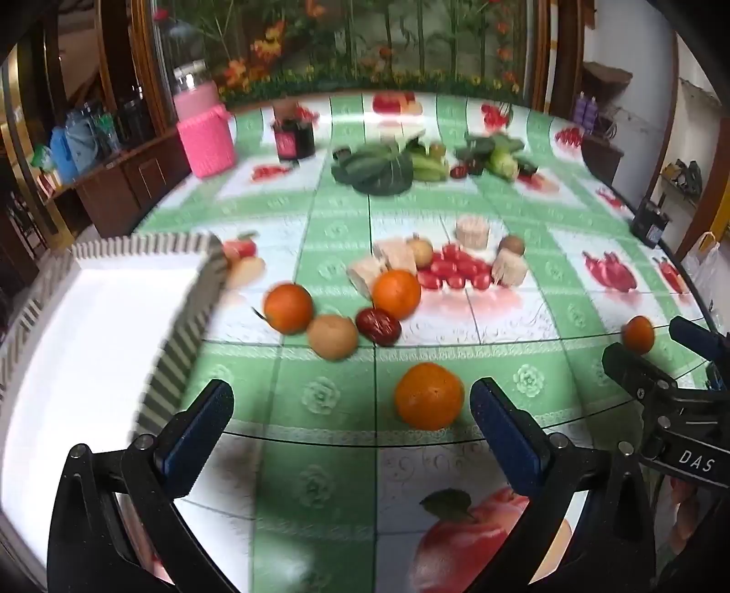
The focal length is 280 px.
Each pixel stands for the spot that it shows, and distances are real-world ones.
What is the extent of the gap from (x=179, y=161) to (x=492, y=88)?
1546mm

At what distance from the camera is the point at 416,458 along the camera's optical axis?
0.12m

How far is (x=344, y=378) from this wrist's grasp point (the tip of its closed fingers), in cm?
2.3

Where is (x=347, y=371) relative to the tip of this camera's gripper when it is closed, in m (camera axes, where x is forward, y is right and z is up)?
(0.024, -0.002, -0.006)

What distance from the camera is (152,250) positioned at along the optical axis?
0.21 m

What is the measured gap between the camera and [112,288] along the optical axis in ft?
0.64

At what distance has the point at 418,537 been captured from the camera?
91 mm

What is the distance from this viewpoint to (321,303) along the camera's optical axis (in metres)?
0.19

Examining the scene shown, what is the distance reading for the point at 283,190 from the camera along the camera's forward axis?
0.30 meters

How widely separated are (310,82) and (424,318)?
123.1cm

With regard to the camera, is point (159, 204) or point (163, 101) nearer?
point (159, 204)

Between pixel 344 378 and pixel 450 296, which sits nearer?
pixel 344 378

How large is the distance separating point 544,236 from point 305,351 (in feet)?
0.84

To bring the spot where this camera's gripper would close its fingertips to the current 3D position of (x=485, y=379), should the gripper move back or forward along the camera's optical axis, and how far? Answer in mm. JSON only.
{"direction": "back", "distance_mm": 32}

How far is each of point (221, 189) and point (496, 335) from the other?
0.35 m

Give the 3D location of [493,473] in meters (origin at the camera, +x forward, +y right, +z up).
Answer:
(0.108, 0.071, -0.087)

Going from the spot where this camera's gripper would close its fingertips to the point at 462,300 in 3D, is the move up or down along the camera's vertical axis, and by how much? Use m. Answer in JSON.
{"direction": "up", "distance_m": 0.034}

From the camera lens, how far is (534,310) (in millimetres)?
175

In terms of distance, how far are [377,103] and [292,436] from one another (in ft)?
1.72

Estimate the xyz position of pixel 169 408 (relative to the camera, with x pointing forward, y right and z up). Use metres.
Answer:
(0.128, -0.105, -0.063)

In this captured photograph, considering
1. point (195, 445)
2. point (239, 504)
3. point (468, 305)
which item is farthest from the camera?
point (468, 305)

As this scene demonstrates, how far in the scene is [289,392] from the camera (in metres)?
0.15

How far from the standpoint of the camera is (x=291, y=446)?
0.411 ft

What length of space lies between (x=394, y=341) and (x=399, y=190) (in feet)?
0.62

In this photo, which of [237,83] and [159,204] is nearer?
[159,204]

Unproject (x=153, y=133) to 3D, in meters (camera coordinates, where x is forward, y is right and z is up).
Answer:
(0.900, -0.929, 0.778)

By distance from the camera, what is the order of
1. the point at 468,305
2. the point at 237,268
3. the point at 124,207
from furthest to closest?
1. the point at 124,207
2. the point at 237,268
3. the point at 468,305
